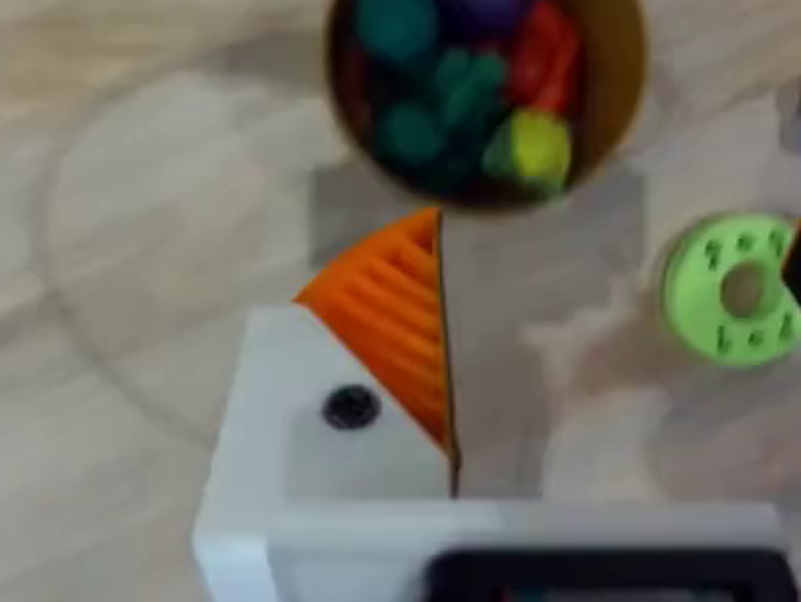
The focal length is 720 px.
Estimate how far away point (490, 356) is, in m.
0.415
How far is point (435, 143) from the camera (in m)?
0.334
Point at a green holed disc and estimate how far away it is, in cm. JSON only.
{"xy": [730, 306], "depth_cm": 42.3}
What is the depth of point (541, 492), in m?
0.418
